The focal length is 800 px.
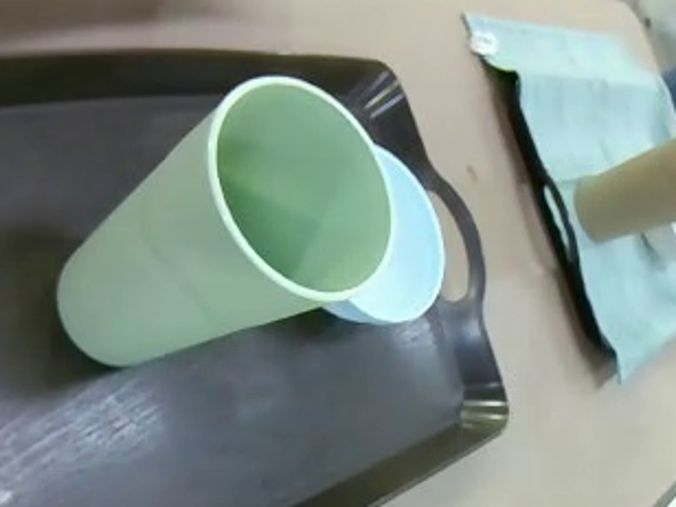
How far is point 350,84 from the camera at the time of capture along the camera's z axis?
57.0 cm

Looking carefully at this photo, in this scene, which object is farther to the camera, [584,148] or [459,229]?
[584,148]

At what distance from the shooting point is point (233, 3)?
53.2 centimetres

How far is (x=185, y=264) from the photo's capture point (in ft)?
0.924

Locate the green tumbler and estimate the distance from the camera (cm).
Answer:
[216,222], 26.1 cm

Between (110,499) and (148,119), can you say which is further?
(148,119)

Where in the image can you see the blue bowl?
[409, 255]

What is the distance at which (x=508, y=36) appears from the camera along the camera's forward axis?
2.555 feet

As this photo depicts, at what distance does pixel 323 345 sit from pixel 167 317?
0.609 feet

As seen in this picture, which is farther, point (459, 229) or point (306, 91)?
point (459, 229)

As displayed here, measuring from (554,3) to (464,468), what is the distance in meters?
0.594

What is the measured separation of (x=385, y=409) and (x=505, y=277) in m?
0.199

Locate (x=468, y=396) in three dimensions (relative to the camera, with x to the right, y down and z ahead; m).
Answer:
(0.094, 0.102, 0.562)

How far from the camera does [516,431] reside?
59.8 centimetres

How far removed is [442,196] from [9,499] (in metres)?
0.366

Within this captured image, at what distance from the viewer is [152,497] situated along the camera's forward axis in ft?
1.238

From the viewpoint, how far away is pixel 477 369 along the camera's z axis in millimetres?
563

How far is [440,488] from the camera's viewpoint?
1.716 feet

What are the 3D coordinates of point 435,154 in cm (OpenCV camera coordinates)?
(7.7, -8.0, 63.5)
